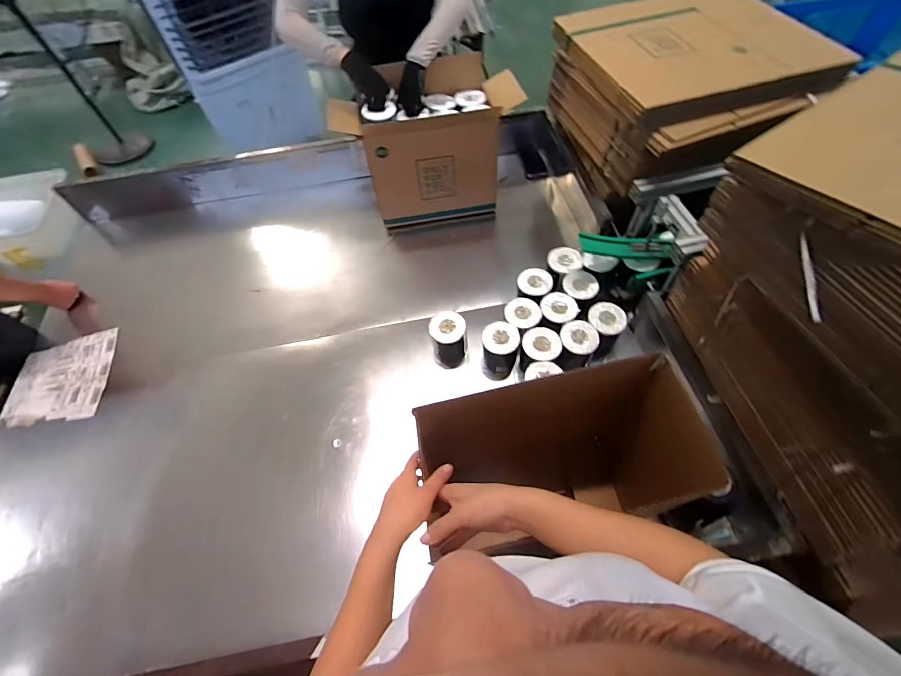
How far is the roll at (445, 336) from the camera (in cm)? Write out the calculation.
Endpoints: (446, 311), (448, 368)
True span ≈ 15.8 cm
Span in pixels = √((448 - 446)² + (368 - 311)²) = 57 px
Focal length ≈ 400 px
Distance from the camera = focal length · true span / span in pixels = 400 · 15.8 / 57 = 110.9 cm
